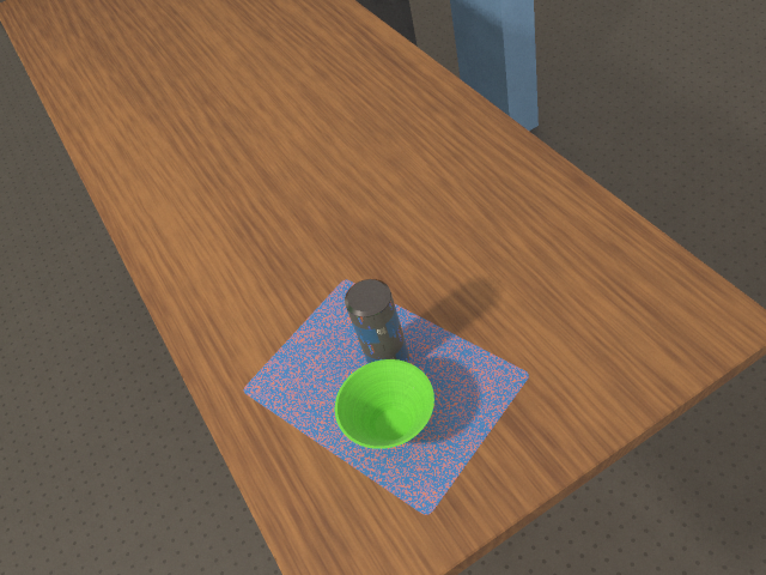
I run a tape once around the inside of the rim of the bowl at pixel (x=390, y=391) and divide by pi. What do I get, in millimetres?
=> 107
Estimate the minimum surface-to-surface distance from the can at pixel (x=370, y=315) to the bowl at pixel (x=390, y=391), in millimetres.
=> 8
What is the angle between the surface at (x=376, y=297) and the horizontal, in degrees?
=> 0
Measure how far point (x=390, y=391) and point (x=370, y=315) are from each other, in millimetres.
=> 113
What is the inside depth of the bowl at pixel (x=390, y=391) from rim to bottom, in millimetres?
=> 52
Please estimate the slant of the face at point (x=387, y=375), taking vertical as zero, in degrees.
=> 32
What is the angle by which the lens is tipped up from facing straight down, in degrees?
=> 40
